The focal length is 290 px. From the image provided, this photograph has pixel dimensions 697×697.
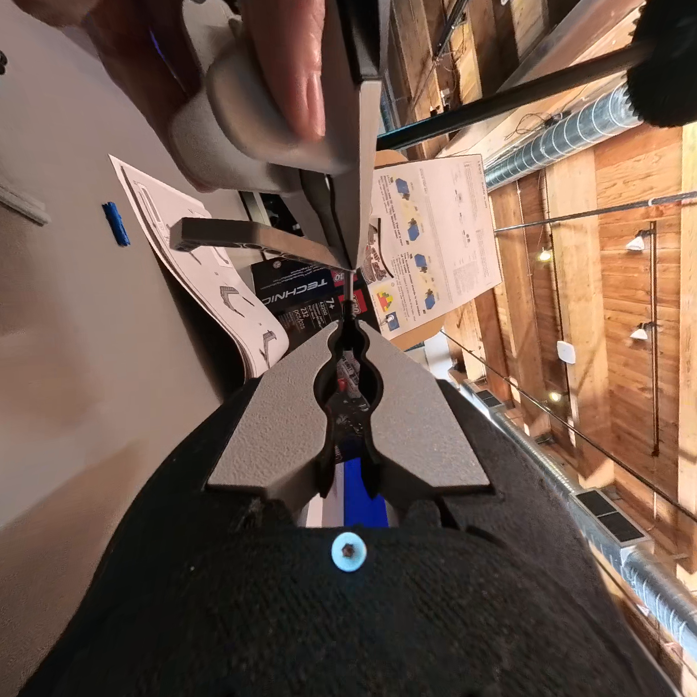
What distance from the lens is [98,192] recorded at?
0.165 meters

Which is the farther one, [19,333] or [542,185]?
[542,185]

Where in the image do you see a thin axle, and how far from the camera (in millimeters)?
(350, 287), 138 millimeters

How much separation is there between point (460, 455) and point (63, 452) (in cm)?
13.7

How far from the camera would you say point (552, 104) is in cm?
240.6

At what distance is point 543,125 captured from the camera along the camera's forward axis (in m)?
2.556

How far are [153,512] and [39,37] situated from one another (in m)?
0.259

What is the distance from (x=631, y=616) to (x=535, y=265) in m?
5.199

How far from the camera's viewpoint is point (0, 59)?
0.410 ft

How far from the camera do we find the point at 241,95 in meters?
0.078

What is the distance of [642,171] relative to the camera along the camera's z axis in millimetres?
2443

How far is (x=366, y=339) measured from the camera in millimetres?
114

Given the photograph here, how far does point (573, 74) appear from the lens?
759 mm

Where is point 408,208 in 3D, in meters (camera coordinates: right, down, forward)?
(0.108, -0.252, 0.526)

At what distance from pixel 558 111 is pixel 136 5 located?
3.508m

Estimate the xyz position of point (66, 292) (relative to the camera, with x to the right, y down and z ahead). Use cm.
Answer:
(-12.3, -2.4, 12.8)

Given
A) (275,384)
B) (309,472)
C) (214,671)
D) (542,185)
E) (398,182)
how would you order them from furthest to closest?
(542,185) → (398,182) → (275,384) → (309,472) → (214,671)
